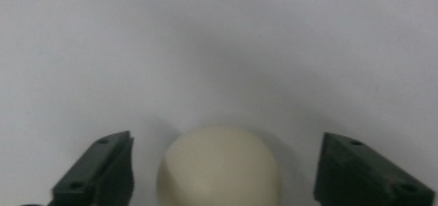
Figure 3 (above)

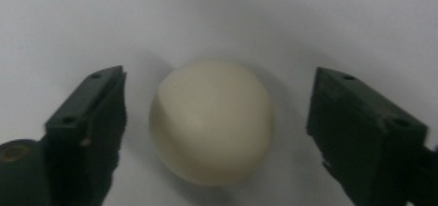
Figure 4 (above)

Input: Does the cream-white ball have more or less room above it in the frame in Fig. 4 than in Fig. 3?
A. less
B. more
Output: A
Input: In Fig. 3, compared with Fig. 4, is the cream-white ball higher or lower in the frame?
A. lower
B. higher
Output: A
